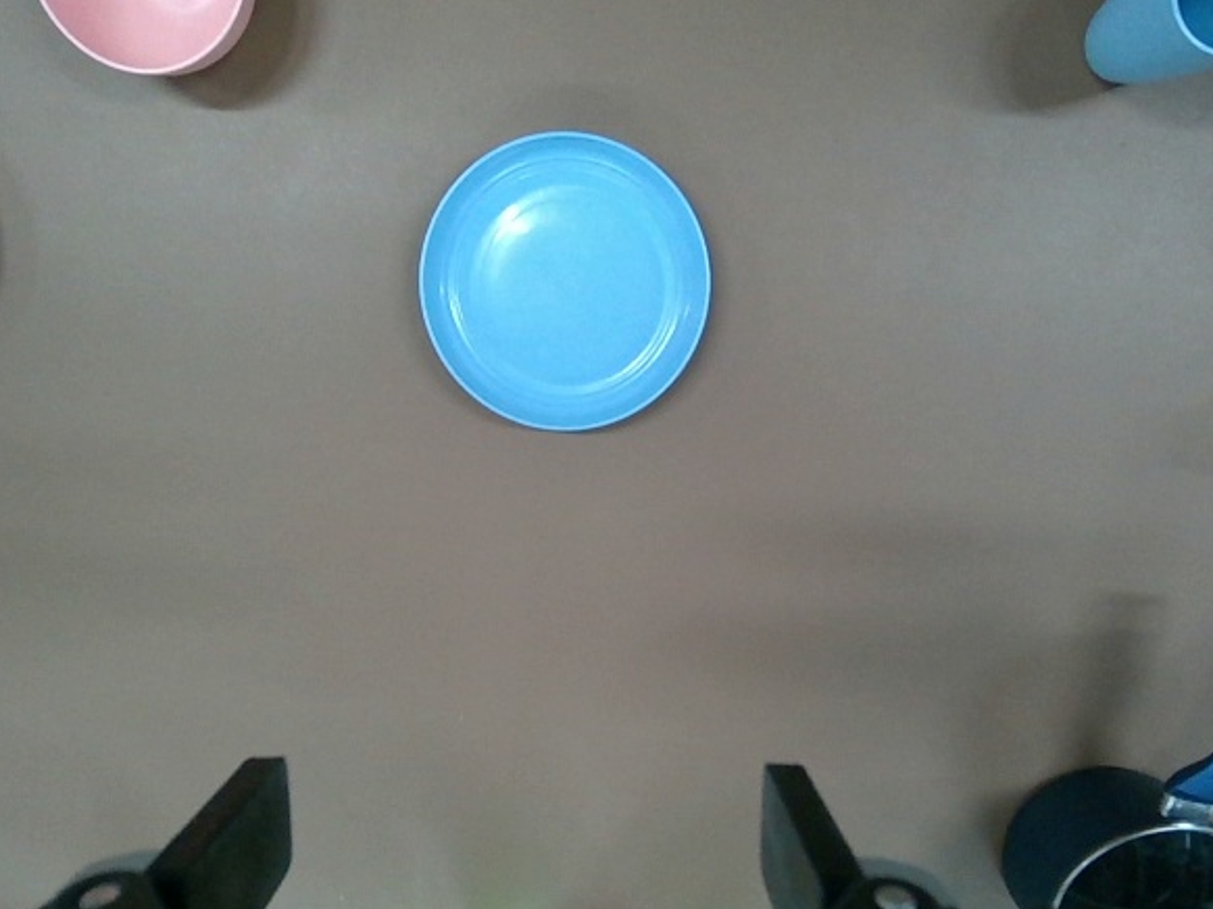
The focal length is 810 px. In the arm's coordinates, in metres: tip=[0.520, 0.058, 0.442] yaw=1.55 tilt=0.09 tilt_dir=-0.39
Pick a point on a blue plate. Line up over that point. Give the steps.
Blue plate: pixel (565, 280)
Where the gripper would land: (586, 448)
Offset right in the picture ~ -0.011 m
Offset up in the picture ~ 0.120 m
Picture right, in the arm's axes = (cos(yaw), sin(yaw)) = (cos(1.55), sin(1.55)) = (0.021, 1.000)
Picture up, in the arm's axes = (-sin(yaw), cos(yaw)) = (-1.000, 0.021)
Move = offset right * picture right + offset up * picture up = -0.011 * (0.021, 1.000) + 0.120 * (-1.000, 0.021) = (-0.120, -0.008) m
Target = tip + move = (0.520, 0.058) + (-0.120, -0.008) = (0.400, 0.050) m
Distance to move = sqrt((-0.120)**2 + (-0.008)**2) = 0.120 m
Lined up already (within 0.02 m)? 0.120 >= 0.02, so no
